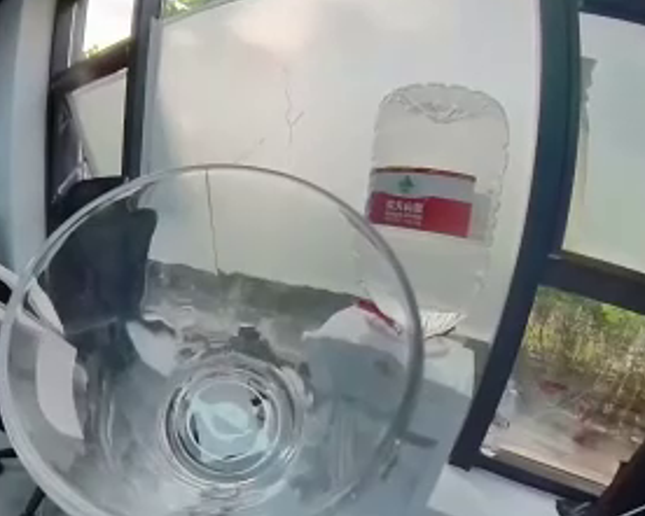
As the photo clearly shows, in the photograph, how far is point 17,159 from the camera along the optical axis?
1776mm

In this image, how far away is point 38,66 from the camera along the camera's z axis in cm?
182.1

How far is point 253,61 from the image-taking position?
1.412m

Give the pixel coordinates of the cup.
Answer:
(211, 365)

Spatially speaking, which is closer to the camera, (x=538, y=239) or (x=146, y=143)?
(x=538, y=239)

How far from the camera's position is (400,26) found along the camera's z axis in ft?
3.851

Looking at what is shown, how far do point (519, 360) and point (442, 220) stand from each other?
72.7 cm

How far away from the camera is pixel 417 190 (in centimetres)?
60.8

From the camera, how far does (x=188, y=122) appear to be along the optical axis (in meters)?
1.582

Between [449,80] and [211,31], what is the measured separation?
1.050 m

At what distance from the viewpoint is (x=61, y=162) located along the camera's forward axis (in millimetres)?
2010

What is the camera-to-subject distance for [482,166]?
59.6 centimetres

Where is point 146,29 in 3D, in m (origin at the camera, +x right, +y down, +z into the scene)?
(-0.810, -1.215, 1.558)

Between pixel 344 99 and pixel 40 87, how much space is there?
6.879 feet

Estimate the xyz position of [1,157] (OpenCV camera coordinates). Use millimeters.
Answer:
(-2098, -818, 1796)

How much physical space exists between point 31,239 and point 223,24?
6.015 ft

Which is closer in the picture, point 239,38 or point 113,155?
point 239,38

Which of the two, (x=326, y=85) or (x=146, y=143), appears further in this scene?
(x=146, y=143)
